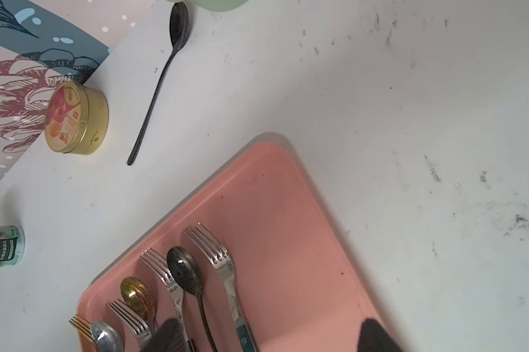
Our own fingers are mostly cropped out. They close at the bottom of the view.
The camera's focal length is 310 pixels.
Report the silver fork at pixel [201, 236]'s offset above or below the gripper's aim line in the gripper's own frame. The gripper's vertical error to the silver fork at pixel [201, 236], expressed in its own frame, is 6 inches down.
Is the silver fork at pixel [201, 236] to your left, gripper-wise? yep
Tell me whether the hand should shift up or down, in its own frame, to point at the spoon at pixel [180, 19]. In the end effector's frame, pointing straight at the spoon at pixel [180, 19] requires the gripper to move up.
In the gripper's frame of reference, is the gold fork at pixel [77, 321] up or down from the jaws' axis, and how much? For the arm to point straight at the gold fork at pixel [77, 321], its up/down shift in gripper coordinates is 11 inches down.
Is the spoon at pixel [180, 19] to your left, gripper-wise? yep
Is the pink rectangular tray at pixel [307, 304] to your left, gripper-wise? nope
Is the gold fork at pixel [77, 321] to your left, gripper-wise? yep
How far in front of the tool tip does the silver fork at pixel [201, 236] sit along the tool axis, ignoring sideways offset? Looks like 8 inches.
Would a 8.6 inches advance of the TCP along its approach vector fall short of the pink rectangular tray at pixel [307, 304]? nope
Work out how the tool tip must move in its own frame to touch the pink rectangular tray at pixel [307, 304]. It's 1 inch right, 6 inches down and 5 inches forward.
